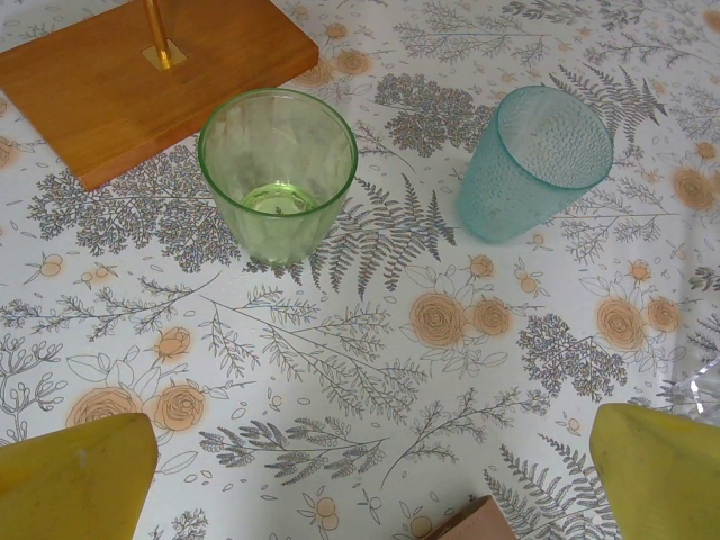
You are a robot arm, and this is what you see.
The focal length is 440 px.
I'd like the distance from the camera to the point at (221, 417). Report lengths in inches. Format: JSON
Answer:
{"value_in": 10.3}
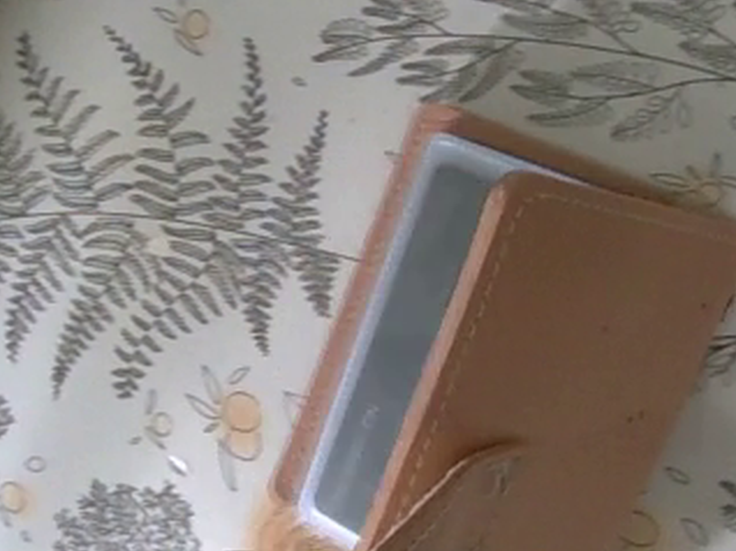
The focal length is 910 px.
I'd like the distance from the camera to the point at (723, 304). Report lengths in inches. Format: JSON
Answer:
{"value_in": 7.4}
